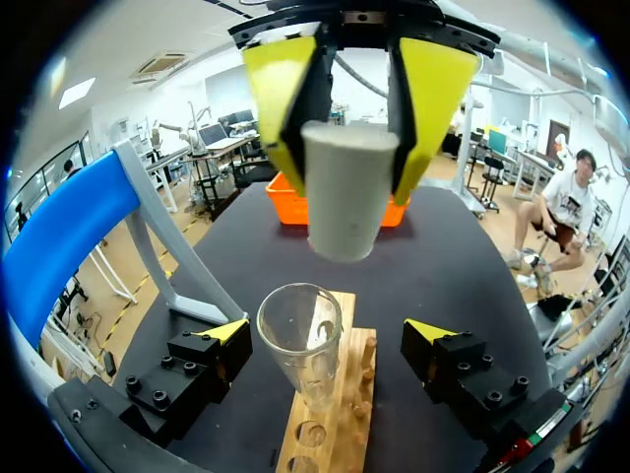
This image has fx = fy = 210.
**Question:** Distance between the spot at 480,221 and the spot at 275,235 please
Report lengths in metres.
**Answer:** Roughly 2.238 metres.

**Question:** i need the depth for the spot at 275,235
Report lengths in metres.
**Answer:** Its depth is about 0.431 metres.

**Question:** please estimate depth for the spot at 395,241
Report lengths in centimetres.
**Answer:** 39.4 centimetres from the camera.

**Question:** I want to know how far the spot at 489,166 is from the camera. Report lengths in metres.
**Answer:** It's 1.864 metres away.

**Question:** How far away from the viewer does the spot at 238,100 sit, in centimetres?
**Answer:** Looks like 419.9 centimetres.

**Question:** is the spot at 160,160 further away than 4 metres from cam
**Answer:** Nope

